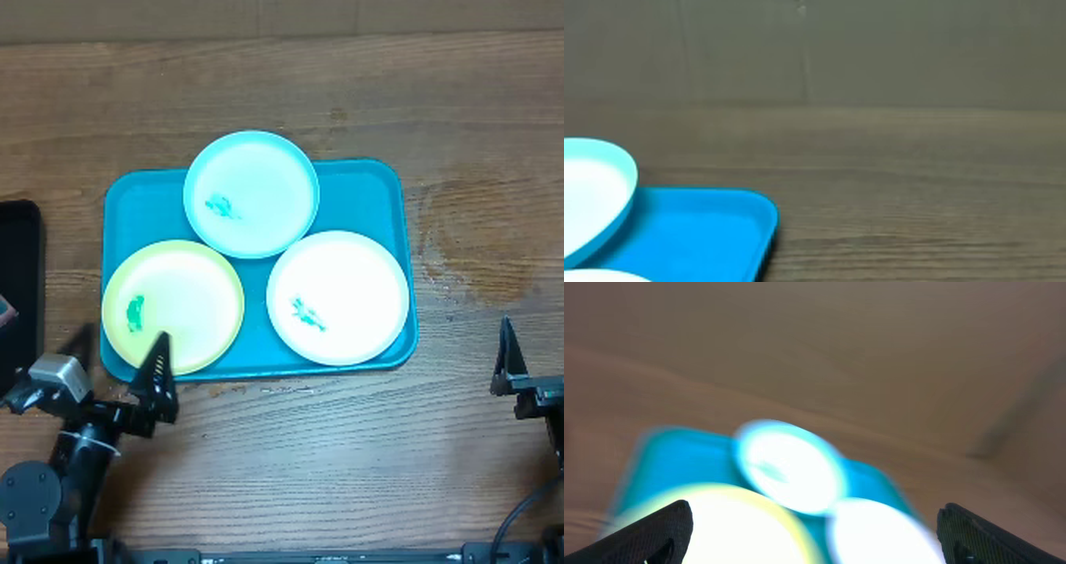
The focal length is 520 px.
Q: Give me the direct distance from the table at (x=1025, y=250) to the tray at (x=729, y=241). [centimeters]
A: 22.7
Q: Between the spot at (x=737, y=91) and the spot at (x=742, y=151), how far is it, in centimeters?
A: 13.7
Q: dist the spot at (x=643, y=87) to the spot at (x=770, y=179), in centimeters?
A: 29.1
Q: How far does the tray at (x=729, y=241) lie from the point of view of this shot, in centimeters?
A: 42.0
Q: distance from the spot at (x=717, y=113) to the spot at (x=765, y=108), in centimeters?
A: 5.8
Q: What's the depth to the table at (x=1025, y=250), in centimeters?
A: 37.5
Q: What's the z-distance of the spot at (x=1018, y=279) from the camera, in centimeters?
A: 35.1
Q: distance camera the spot at (x=737, y=91)
[centimeters]
A: 67.8
